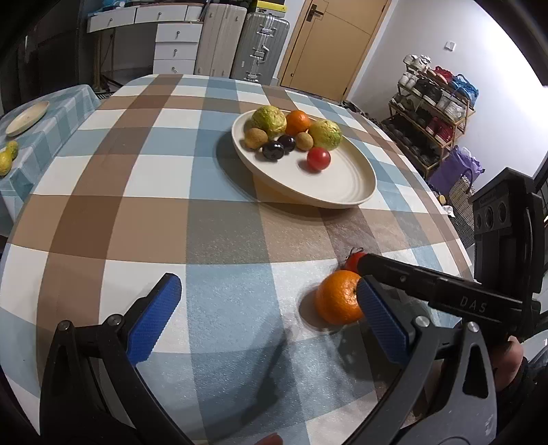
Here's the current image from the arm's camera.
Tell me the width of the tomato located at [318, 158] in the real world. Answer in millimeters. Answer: About 29 mm.
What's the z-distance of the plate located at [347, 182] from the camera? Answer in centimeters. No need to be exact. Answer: Maybe 27 cm.
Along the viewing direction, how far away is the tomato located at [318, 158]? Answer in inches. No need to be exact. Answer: It's about 9 in away.
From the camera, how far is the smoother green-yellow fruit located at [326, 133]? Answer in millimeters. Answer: Roughly 267 mm.
